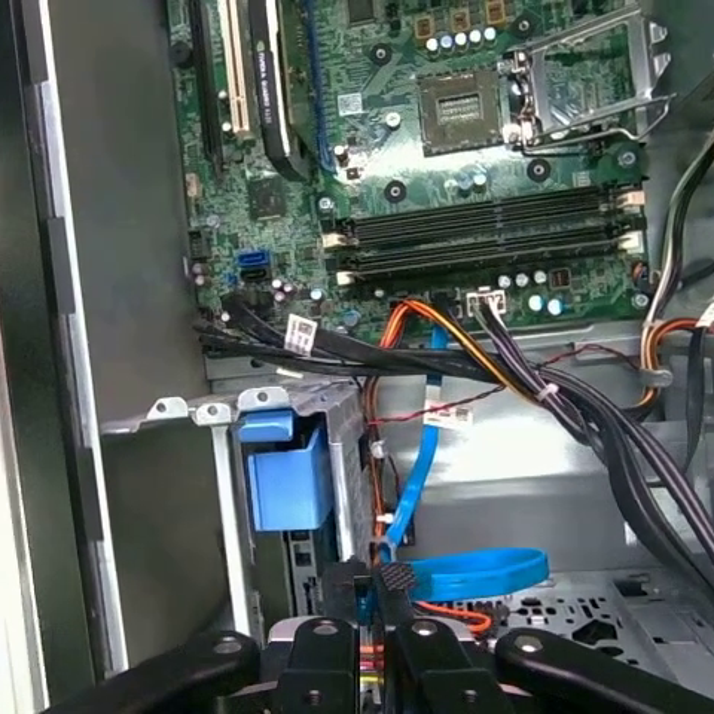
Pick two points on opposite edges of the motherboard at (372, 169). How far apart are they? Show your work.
Actual size ~ 24.9 cm
Endpoints: (185, 169), (646, 169)
Apparent size = 646 - 185 = 461 px
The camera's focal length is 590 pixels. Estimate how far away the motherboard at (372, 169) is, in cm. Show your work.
Depth = focal length * actual size / apparent size = 590 * 24.9 / 461 = 31.9 cm
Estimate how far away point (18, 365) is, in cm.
19.1
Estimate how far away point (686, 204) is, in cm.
28.9
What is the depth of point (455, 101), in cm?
31.1
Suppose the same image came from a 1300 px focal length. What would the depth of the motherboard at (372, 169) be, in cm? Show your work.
Depth = focal length * actual size / apparent size = 1300 * 24.9 / 461 = 70.2 cm
